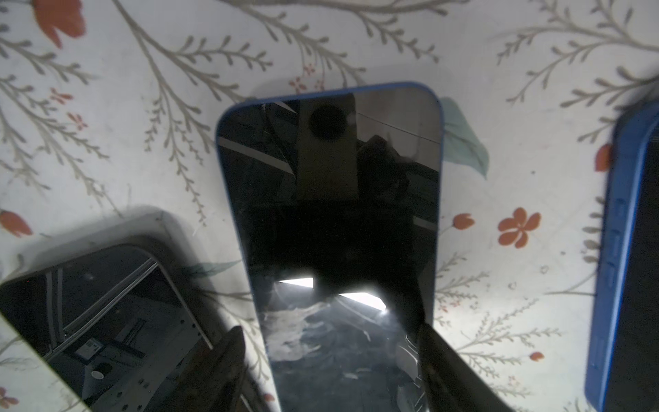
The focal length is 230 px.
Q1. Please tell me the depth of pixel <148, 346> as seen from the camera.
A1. I'd say 9.8 cm.

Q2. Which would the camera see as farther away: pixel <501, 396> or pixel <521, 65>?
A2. Pixel <501, 396> lies farther out.

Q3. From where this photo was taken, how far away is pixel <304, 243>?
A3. Close to 8.4 cm.

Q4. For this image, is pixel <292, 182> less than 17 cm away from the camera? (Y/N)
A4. Y.

